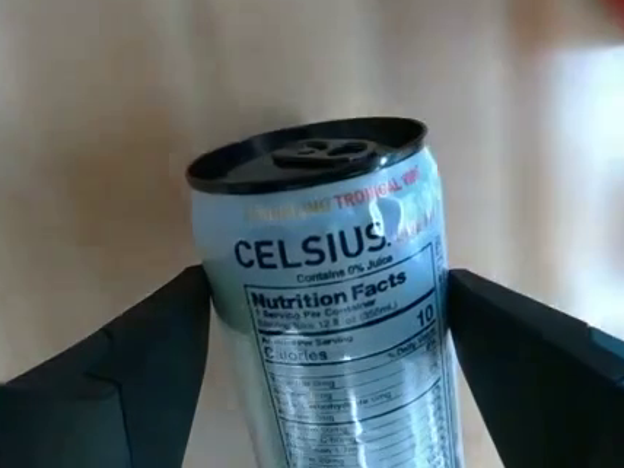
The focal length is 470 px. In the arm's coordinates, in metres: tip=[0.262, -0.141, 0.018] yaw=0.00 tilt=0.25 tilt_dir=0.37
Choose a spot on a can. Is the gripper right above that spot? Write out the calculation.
Can: pixel (320, 213)
Spot straight below the gripper: (341, 288)
Offset right in the image ≈ -0.012 m
Offset up in the image ≈ 0.024 m
Image right, in the arm's axes = (cos(yaw), sin(yaw)) = (cos(0.00), sin(0.00)) = (1.000, 0.000)
Image up, in the arm's axes = (-sin(yaw), cos(yaw)) = (0.000, 1.000)
Move = offset right × image right + offset up × image up = -0.012 × (1.000, 0.000) + 0.024 × (0.000, 1.000) = (-0.012, 0.024) m
Goal = tip + move = (0.262, -0.141) + (-0.012, 0.024) = (0.250, -0.117) m
Distance to move = √((-0.012)² + 0.024²) = 0.027 m
Lined up (within 0.02 m)? 0.027 ≥ 0.02, so no
